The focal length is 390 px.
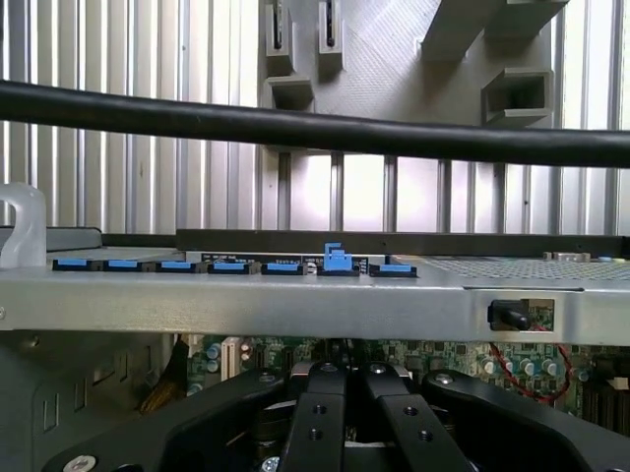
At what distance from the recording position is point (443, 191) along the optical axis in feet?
0.932

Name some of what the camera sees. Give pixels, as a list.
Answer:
- black cable (296, 127)

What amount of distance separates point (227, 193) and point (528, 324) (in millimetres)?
230

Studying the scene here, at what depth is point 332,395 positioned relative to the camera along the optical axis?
0.098 meters

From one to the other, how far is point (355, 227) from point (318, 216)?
2.9cm

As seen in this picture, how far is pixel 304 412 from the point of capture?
88mm

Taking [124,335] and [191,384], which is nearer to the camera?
[124,335]

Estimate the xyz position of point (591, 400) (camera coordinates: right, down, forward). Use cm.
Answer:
(18.7, 10.8, 25.8)

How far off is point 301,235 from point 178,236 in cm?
9.0

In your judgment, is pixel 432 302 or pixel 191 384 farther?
pixel 191 384

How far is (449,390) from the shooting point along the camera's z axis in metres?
0.104

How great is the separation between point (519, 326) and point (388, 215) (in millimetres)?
183

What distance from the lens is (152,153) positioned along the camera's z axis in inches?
11.55

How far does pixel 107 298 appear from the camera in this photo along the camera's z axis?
0.122 meters

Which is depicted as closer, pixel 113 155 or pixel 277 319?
pixel 277 319

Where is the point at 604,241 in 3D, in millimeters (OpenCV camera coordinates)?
(197, 1, 259)

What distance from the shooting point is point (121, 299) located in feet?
0.399

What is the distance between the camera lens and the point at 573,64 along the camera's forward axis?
27.9cm
